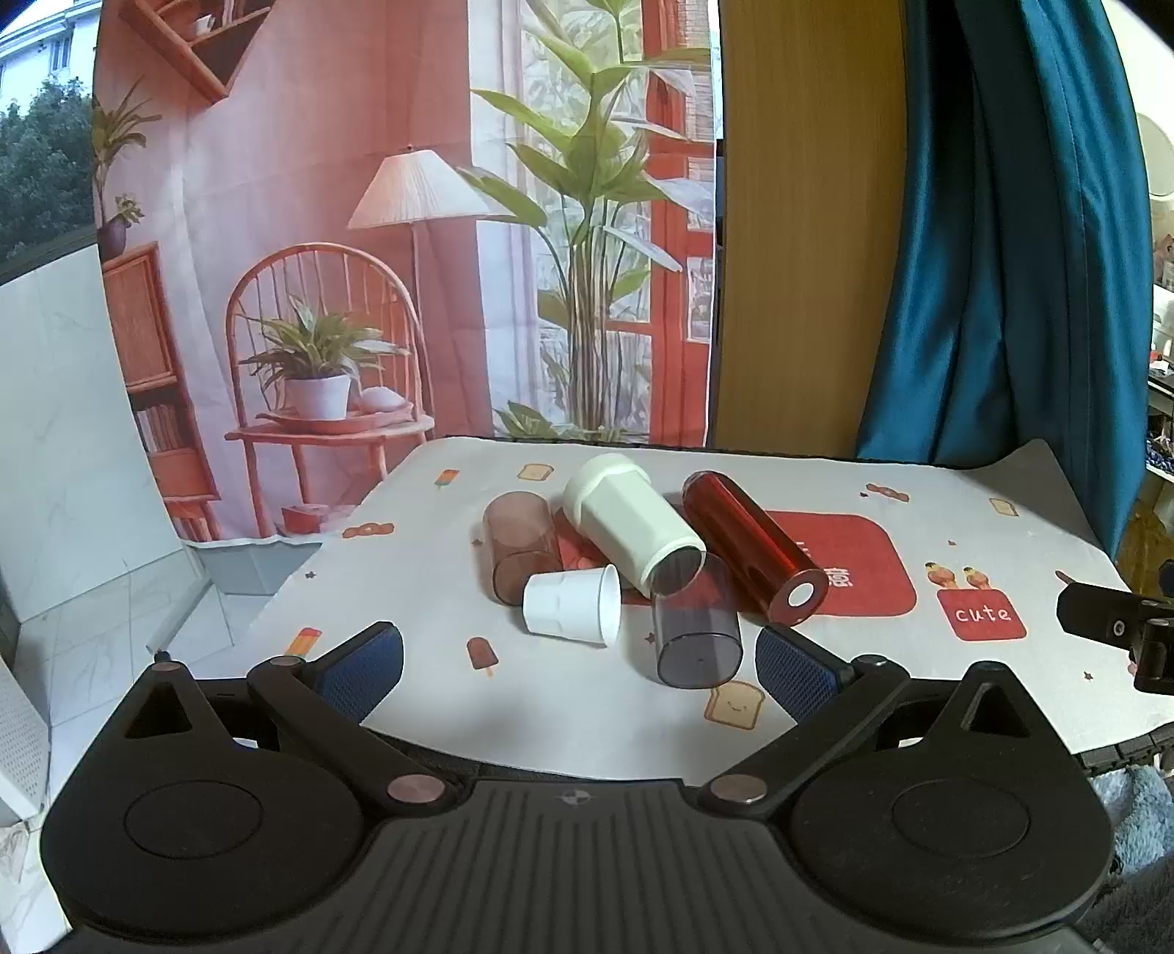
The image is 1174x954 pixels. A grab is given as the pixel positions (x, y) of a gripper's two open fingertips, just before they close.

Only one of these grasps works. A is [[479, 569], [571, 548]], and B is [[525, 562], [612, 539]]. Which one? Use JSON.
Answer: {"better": "A", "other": "finger_hits_object"}

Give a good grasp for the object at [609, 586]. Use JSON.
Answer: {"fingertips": [[483, 586], [569, 550]]}

